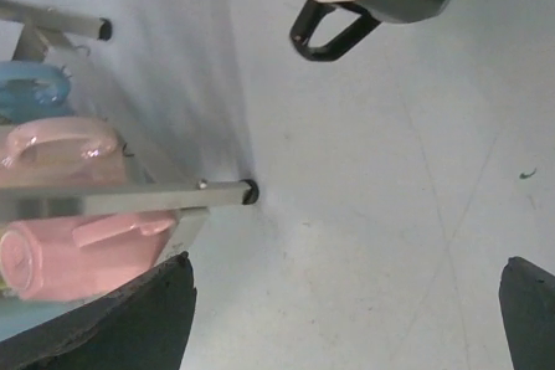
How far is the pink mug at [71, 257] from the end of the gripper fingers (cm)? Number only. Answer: 32.6
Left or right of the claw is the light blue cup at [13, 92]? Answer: left
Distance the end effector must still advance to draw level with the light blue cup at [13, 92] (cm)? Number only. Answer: 28.9
